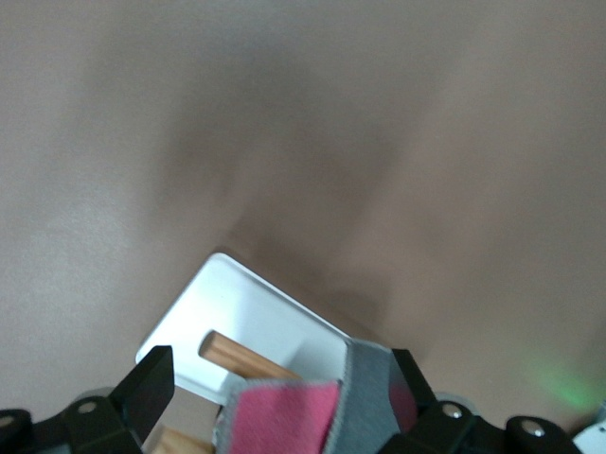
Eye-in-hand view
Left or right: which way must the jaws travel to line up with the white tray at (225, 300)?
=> left
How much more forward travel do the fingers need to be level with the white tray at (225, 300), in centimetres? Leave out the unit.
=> 12.1
